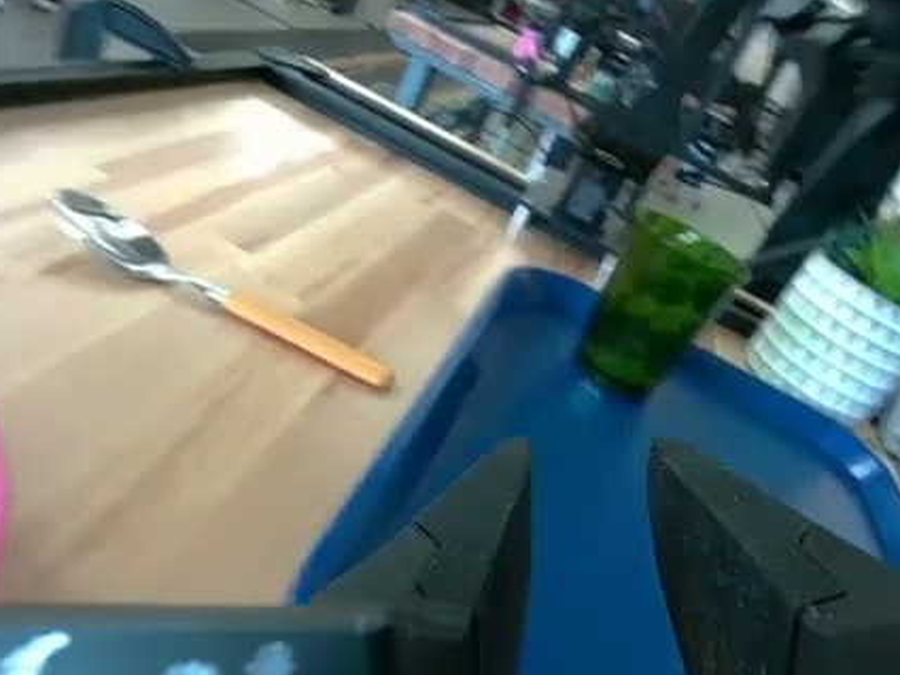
To be in line with the spoon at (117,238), the fingertips should slide 22.5 centimetres left.
Counting only the direction the gripper points, the spoon is ahead of the jaw tips by 25.1 centimetres.
